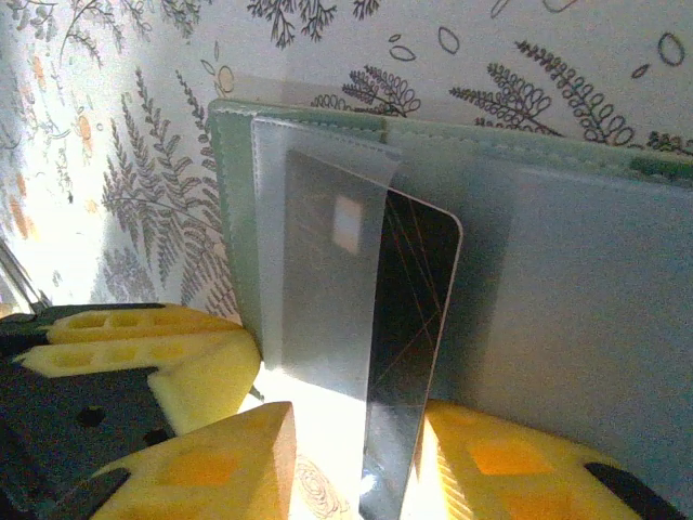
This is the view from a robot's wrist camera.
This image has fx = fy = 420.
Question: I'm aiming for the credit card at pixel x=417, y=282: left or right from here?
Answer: Right

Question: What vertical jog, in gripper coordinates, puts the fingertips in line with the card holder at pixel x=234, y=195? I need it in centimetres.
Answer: Up: 3.5 centimetres

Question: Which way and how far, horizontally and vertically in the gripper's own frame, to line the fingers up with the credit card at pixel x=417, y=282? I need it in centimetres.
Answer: Right: 1.3 centimetres, up: 3.1 centimetres

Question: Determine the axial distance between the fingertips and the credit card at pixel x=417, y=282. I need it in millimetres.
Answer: About 8 millimetres

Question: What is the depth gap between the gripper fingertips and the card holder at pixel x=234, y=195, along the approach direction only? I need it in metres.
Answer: About 0.056 metres

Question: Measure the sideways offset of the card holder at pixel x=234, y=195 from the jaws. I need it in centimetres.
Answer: Left: 3.6 centimetres

